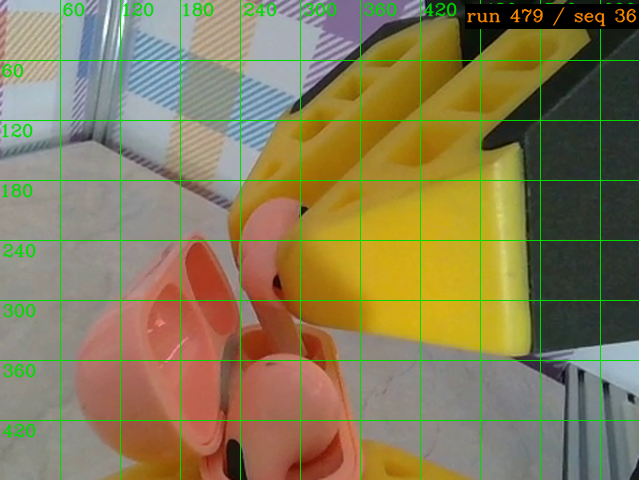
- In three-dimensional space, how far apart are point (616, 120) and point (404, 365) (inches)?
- ~20.6in
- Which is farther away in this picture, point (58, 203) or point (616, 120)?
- point (58, 203)
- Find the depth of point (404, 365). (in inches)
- ~23.0in
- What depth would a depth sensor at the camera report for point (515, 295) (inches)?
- ~3.4in
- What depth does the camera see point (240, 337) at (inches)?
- ~3.9in
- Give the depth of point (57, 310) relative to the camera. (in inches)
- ~18.8in
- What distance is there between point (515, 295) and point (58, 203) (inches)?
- ~25.2in
